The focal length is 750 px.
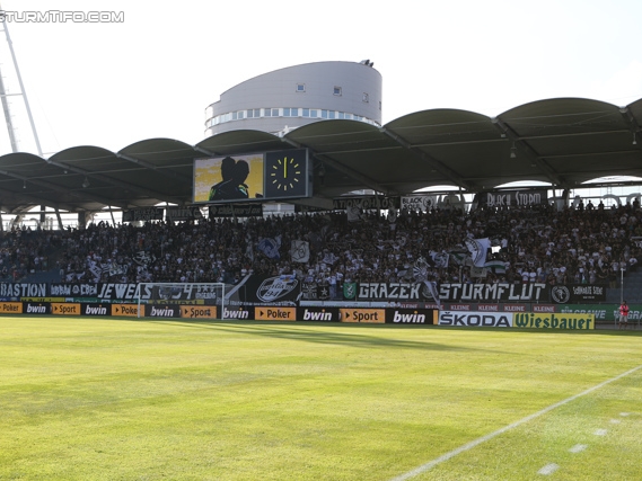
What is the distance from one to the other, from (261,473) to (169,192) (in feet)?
193

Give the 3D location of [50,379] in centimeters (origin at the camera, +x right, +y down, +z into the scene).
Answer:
(-468, 240, 1300)

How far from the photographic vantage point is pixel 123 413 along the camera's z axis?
9560mm

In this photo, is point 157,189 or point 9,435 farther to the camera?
point 157,189

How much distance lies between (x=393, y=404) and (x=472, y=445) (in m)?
2.80

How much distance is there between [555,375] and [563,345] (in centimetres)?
1018

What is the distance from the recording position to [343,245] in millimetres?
53235

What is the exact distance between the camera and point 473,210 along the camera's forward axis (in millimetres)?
53754

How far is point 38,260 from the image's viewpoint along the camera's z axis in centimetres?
6280

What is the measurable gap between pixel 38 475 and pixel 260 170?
42.4m

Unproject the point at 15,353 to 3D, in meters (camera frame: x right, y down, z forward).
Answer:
(-7.37, 2.72, 18.15)

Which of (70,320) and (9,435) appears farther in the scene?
(70,320)

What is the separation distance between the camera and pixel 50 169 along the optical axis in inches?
2268

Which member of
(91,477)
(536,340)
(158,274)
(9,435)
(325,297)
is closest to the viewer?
(91,477)

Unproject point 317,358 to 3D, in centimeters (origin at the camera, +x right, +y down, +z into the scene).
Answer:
(-8, 281, 1778)

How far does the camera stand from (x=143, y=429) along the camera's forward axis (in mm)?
8484

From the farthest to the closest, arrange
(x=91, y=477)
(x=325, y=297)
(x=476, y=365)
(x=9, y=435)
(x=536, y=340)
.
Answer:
1. (x=325, y=297)
2. (x=536, y=340)
3. (x=476, y=365)
4. (x=9, y=435)
5. (x=91, y=477)

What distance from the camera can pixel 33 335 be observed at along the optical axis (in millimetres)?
25471

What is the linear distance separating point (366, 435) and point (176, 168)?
4856 centimetres

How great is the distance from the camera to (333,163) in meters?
51.1

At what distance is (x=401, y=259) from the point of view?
48.9 metres

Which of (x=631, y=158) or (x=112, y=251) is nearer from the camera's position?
(x=631, y=158)

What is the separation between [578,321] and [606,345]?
44.4 feet
